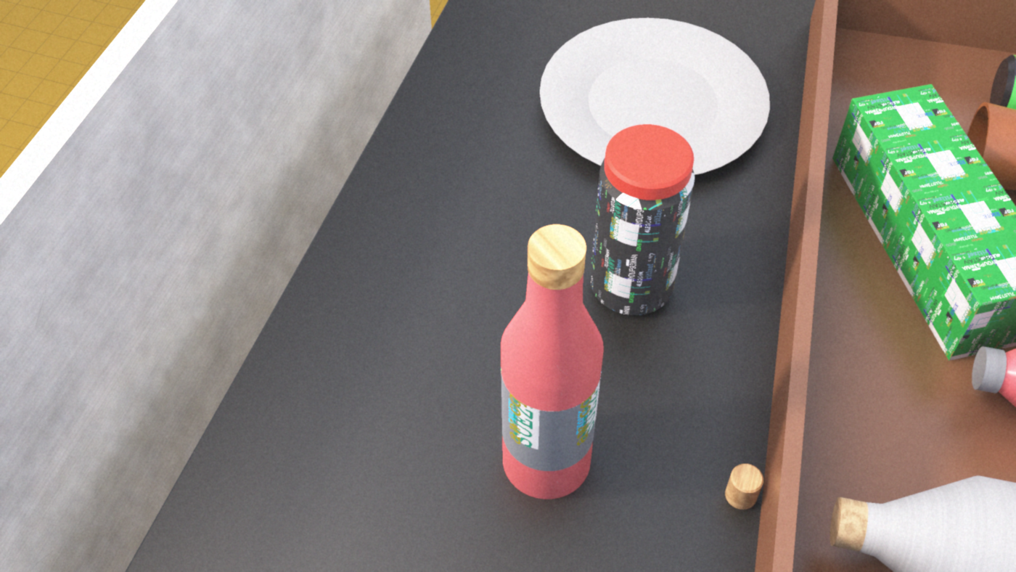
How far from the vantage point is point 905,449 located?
29.91 inches

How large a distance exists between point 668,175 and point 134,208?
366mm

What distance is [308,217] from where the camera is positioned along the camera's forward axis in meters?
1.075

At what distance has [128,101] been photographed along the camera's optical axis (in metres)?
0.728

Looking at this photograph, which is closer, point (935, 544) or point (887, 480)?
point (935, 544)

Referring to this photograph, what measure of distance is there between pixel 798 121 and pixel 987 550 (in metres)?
0.436

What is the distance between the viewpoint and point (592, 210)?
2.933 feet

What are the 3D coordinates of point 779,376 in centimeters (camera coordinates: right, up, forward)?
(18.8, -6.2, 76.7)

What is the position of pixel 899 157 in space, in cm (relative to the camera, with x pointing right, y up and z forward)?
(29.2, 9.6, 82.9)

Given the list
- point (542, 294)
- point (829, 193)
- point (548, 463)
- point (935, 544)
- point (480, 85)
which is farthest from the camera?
point (480, 85)

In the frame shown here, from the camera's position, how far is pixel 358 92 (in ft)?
3.668

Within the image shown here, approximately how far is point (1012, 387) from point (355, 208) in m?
0.502

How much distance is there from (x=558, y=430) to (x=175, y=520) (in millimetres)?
267

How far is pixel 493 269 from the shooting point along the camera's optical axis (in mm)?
858

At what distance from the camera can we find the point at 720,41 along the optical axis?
3.260ft

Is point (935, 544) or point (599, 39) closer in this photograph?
point (935, 544)

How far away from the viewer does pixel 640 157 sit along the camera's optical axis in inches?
28.75

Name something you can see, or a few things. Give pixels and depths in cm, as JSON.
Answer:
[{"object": "bottle", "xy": [551, 372], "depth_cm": 62.4}, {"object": "box", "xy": [935, 215], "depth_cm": 79.5}]
